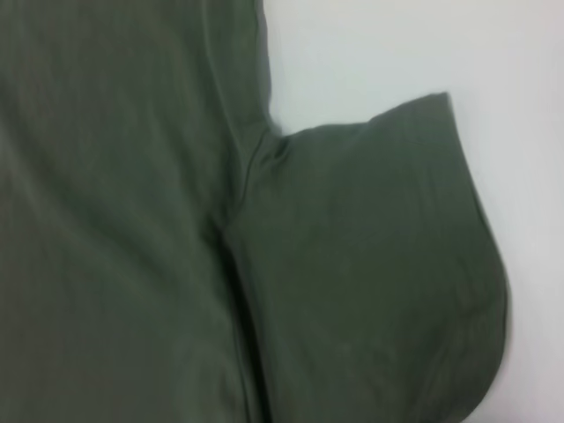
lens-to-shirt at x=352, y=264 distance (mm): 227
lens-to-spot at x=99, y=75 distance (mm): 344
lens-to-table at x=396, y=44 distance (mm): 246
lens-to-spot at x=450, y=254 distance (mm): 209
